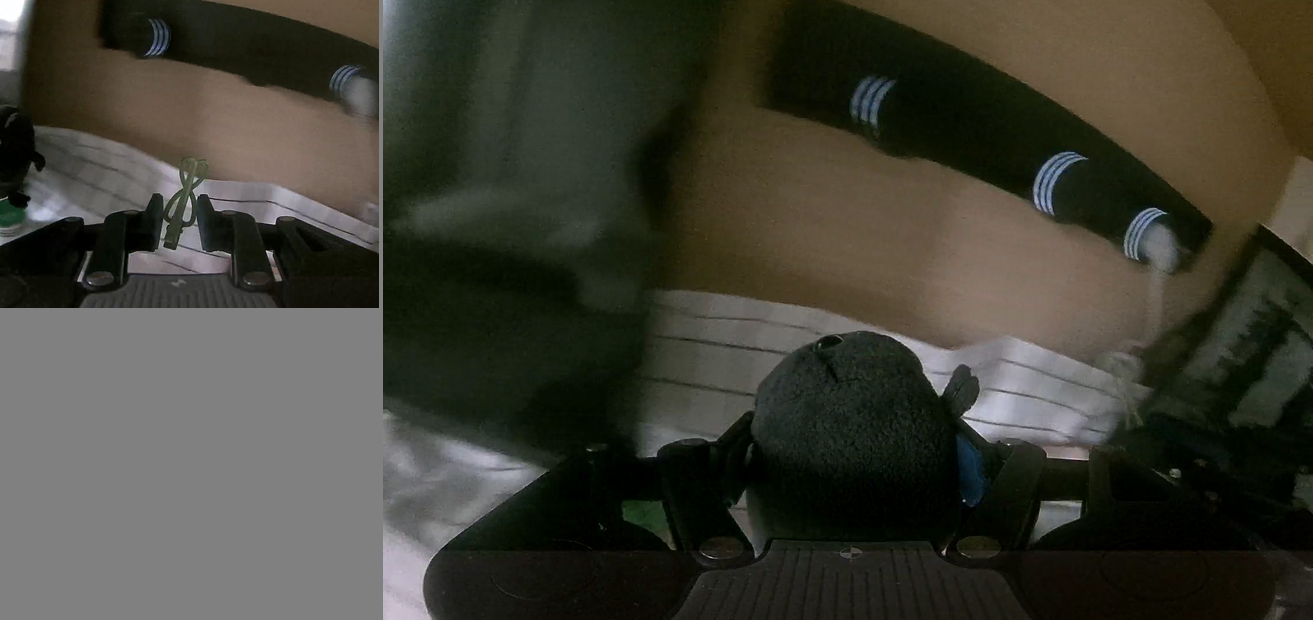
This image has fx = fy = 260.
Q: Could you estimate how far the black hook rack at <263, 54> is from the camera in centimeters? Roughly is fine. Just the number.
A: 32
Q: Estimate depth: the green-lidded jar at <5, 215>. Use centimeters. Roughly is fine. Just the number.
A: 33
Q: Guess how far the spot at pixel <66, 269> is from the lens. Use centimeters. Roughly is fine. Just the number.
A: 6
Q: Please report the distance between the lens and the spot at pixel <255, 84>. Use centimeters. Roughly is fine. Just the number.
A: 34
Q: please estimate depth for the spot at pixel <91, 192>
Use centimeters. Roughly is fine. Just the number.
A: 42
